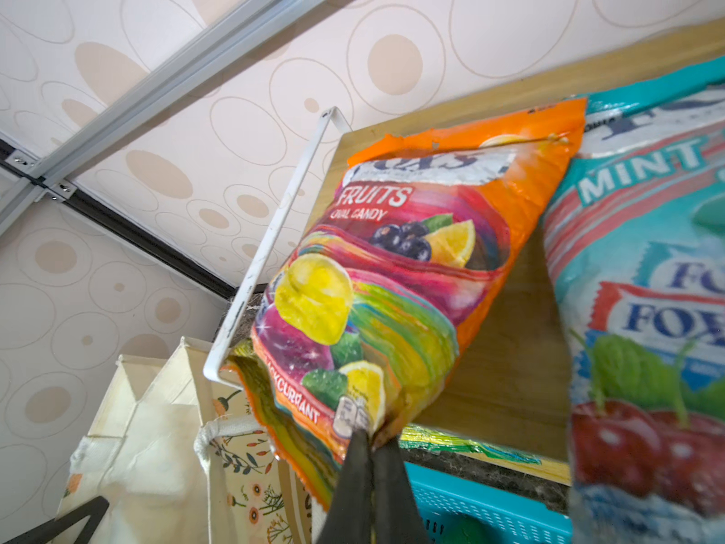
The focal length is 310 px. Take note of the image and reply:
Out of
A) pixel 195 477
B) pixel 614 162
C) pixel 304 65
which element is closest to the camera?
pixel 614 162

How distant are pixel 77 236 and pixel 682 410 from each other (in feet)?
2.800

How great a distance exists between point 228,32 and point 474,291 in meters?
0.328

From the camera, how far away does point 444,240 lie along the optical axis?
104 mm

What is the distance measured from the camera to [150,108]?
0.377 metres

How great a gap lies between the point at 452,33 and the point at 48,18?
1.433 feet

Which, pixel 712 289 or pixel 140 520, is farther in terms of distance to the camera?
pixel 140 520

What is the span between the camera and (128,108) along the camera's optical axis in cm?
39.2

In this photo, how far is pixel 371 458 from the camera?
78mm

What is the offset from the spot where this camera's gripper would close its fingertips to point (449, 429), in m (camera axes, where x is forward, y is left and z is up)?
(0.020, -0.031, -0.007)

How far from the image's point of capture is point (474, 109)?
0.632 feet

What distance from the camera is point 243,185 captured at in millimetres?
521

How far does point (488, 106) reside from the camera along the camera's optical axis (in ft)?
0.615

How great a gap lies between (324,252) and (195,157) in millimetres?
470

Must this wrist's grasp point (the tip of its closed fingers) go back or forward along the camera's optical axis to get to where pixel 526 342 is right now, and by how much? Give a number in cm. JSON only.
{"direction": "forward", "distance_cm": 1.9}

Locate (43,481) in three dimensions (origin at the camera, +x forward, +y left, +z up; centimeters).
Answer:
(55.4, 55.5, -34.1)

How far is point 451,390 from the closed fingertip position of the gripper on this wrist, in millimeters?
42

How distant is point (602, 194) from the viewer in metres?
0.095

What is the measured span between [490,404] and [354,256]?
72 millimetres

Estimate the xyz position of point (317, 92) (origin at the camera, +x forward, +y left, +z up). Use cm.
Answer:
(35.8, 5.2, 19.8)

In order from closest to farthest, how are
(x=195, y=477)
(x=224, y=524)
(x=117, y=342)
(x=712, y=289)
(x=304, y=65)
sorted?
1. (x=712, y=289)
2. (x=224, y=524)
3. (x=304, y=65)
4. (x=195, y=477)
5. (x=117, y=342)

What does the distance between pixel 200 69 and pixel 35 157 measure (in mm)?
458

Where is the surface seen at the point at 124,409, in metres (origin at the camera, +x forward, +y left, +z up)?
(0.331, 0.251, -0.136)

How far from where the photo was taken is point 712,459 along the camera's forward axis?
0.196 ft

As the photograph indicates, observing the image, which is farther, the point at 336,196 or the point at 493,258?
the point at 336,196

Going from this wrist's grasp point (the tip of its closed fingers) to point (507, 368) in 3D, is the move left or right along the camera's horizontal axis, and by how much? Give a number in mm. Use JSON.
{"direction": "right", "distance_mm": 52}

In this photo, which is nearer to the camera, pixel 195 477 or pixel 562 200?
pixel 562 200
